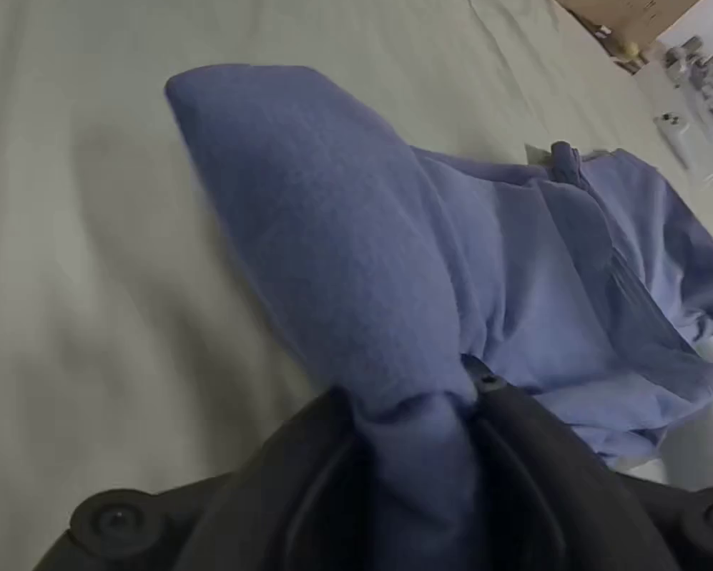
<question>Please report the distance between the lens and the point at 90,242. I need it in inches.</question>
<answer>Around 4.8in</answer>
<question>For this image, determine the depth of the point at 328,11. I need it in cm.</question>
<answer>Around 22.0cm</answer>
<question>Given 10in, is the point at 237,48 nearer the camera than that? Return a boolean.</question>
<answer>True</answer>
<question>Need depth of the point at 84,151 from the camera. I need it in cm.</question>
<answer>Around 12.7cm</answer>
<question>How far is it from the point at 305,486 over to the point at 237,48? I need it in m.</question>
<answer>Around 0.193m</answer>
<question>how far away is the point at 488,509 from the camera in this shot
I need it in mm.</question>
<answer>Around 77mm</answer>
